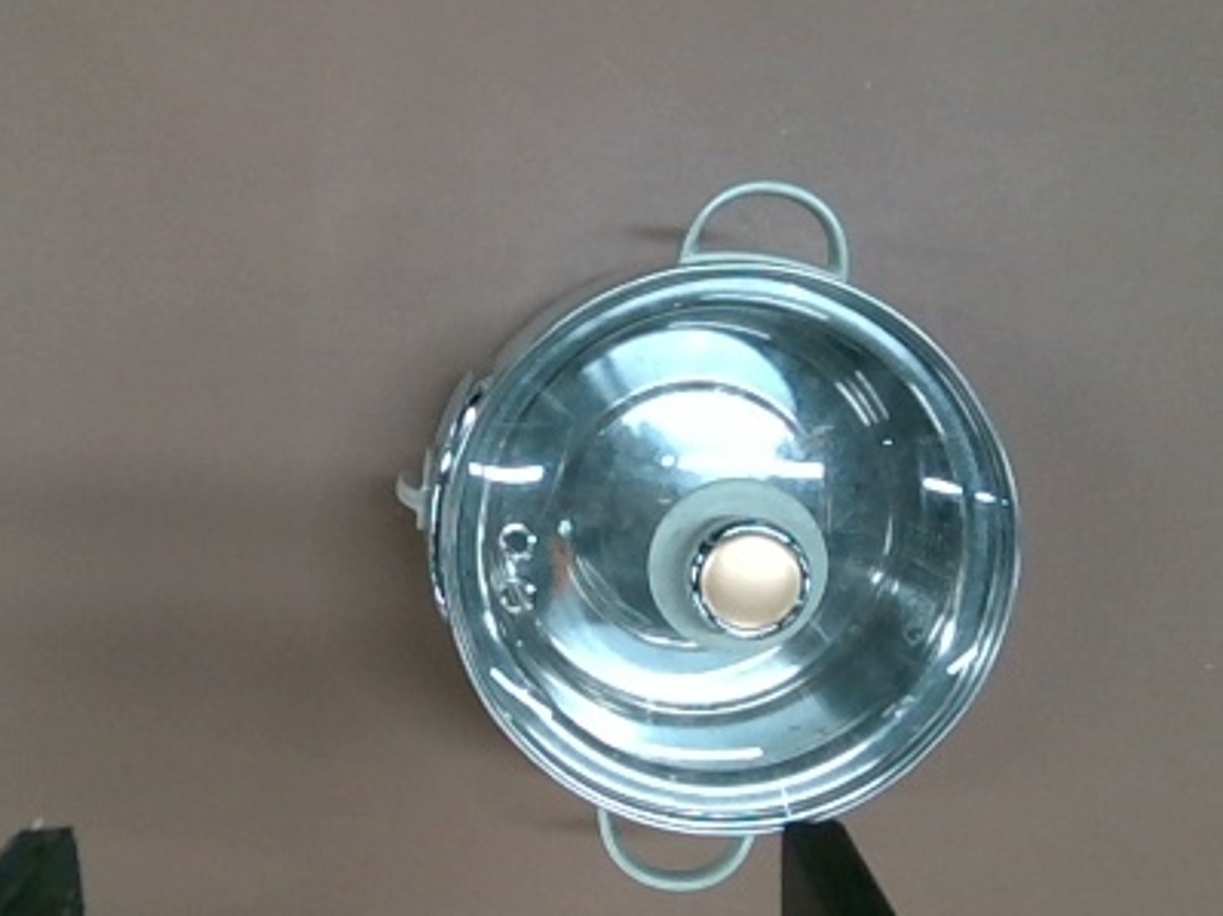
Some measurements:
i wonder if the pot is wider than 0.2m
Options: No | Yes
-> Yes
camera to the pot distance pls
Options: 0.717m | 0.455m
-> 0.455m
